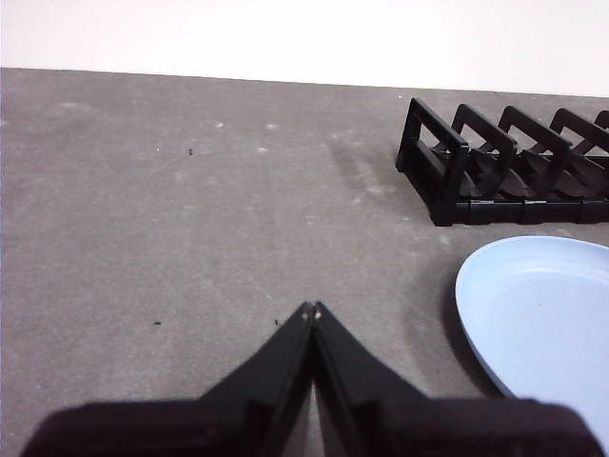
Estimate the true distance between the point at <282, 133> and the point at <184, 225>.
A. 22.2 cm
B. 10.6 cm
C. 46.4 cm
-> A. 22.2 cm
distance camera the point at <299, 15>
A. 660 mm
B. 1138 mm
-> A. 660 mm
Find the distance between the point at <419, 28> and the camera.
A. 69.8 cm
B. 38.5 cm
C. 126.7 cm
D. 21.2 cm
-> A. 69.8 cm
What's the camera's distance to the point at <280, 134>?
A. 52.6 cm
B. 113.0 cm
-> A. 52.6 cm
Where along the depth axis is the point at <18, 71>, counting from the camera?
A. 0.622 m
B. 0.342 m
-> A. 0.622 m
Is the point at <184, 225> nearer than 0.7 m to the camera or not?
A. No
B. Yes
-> B. Yes
